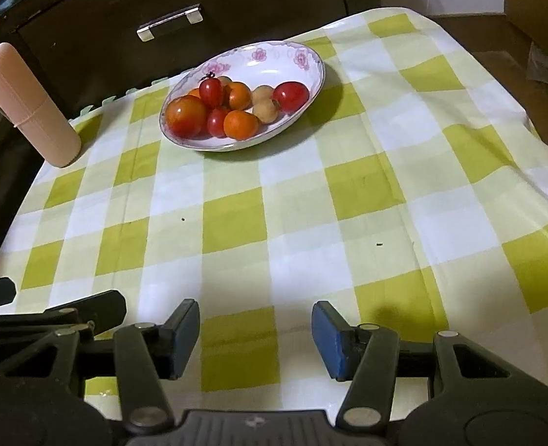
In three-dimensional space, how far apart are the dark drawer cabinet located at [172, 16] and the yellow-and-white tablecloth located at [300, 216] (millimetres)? 320 mm
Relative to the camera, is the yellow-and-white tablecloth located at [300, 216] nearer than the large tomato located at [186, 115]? Yes
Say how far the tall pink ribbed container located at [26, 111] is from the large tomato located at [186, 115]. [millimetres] 215 mm
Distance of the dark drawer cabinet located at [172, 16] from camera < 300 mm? No
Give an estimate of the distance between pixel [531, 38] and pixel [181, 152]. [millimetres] 864 mm
